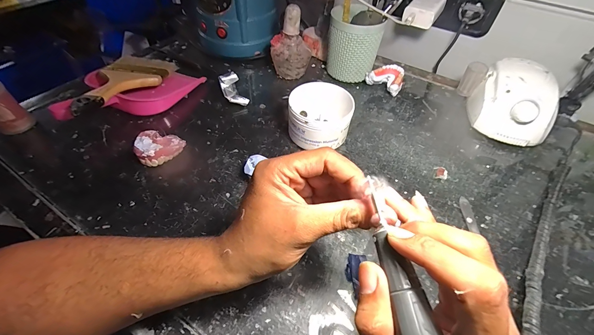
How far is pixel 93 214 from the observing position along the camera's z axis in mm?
327

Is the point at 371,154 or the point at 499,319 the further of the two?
the point at 371,154

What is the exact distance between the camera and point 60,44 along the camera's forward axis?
2.223 ft

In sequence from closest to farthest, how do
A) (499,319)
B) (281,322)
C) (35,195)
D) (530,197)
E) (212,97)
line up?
(499,319) < (281,322) < (35,195) < (530,197) < (212,97)

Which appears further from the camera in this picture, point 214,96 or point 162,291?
point 214,96

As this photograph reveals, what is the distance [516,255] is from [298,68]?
0.428 metres

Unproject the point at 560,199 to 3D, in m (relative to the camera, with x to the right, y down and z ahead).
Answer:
(0.350, 0.043, 0.367)

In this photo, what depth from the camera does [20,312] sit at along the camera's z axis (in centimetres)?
20.4

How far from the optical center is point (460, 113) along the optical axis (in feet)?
1.577

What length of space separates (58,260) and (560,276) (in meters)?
0.489

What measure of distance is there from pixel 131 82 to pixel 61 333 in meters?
0.342

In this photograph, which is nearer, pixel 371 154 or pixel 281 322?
pixel 281 322

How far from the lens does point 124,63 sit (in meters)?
0.481

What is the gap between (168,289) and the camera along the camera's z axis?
0.211 metres

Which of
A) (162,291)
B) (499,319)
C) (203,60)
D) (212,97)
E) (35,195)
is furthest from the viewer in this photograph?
(203,60)

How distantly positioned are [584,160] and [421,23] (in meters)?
0.351

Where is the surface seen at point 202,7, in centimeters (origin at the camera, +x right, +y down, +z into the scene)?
(-17.9, -30.1, 51.9)

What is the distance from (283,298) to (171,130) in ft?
0.991

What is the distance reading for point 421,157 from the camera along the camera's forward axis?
411 millimetres

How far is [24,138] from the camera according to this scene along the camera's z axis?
0.400m

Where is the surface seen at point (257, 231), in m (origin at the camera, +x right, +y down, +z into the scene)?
(-0.028, 0.045, 0.197)

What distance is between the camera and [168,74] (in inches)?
19.29

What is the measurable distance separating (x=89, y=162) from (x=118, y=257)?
22.0 cm
